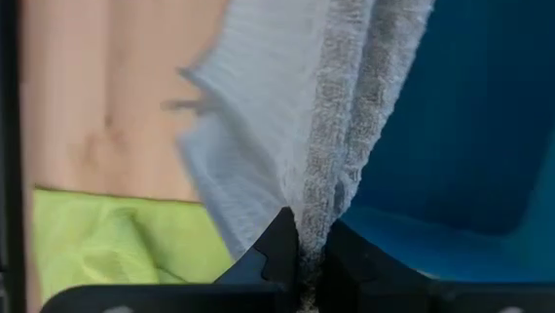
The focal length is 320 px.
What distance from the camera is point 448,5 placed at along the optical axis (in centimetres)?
21.1

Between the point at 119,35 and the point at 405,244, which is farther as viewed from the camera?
the point at 119,35

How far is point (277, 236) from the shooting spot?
0.080 metres

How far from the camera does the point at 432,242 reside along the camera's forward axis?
0.747 feet

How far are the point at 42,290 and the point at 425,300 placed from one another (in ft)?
1.359

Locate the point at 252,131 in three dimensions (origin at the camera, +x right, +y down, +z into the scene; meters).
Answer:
(-0.018, -0.018, 0.222)

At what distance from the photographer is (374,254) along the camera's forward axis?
0.070 m

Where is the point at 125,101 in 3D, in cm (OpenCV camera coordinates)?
(-13.4, -4.8, 27.4)

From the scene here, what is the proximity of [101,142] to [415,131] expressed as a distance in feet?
0.874

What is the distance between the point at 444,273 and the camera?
215 mm

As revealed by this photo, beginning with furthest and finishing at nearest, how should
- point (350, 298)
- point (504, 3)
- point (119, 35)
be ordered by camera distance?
point (119, 35) > point (504, 3) > point (350, 298)

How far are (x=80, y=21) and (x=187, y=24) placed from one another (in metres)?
0.102

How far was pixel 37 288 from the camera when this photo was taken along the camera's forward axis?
12.92 inches

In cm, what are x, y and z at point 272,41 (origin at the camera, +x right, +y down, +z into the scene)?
(-0.4, -8.0, 22.2)

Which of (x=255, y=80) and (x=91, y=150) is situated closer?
(x=255, y=80)

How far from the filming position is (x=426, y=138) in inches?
8.90

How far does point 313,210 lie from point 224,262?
0.701ft

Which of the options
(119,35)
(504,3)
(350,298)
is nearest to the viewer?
(350,298)

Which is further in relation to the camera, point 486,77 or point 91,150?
point 91,150

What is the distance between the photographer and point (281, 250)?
0.072 meters

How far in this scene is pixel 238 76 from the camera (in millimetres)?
236

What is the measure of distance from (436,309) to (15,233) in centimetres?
40.6

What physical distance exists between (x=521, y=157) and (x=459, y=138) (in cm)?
4.1
